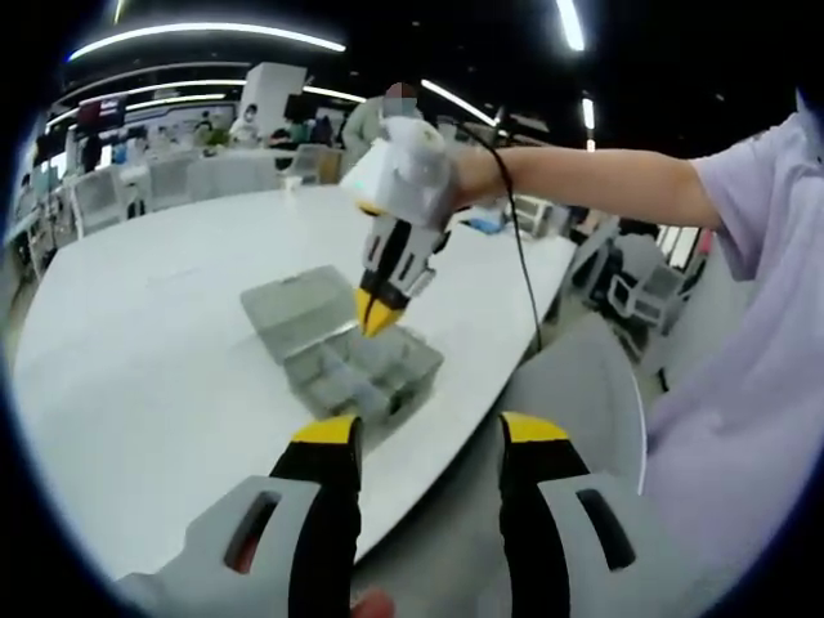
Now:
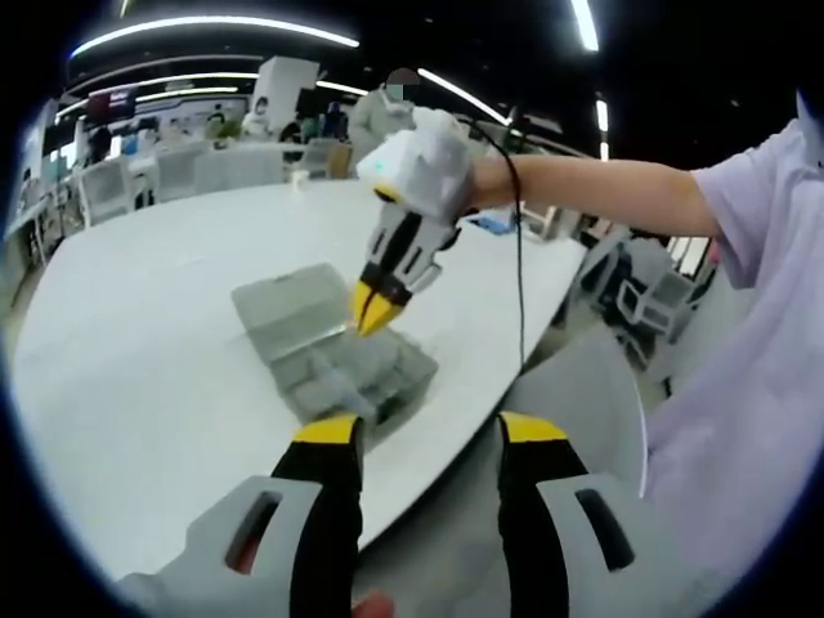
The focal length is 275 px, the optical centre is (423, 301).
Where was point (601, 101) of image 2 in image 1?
[588, 99]
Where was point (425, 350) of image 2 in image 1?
[430, 344]
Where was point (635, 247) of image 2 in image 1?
[625, 243]
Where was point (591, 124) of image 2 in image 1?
[577, 122]
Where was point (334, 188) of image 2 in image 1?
[326, 194]
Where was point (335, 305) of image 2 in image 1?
[342, 304]
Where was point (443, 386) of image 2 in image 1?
[447, 378]
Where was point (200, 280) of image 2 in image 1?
[203, 285]
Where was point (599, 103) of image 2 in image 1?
[585, 101]
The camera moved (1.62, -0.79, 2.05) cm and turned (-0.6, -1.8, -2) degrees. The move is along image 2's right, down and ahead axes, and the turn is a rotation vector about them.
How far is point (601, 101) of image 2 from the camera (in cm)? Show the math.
In image 1: (588, 99)
Lens distortion: too large to triangulate
Depth ≈ 257.1 cm
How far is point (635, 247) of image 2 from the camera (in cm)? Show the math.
In image 1: (625, 243)
Lens distortion: too large to triangulate
Depth ≈ 174.3 cm
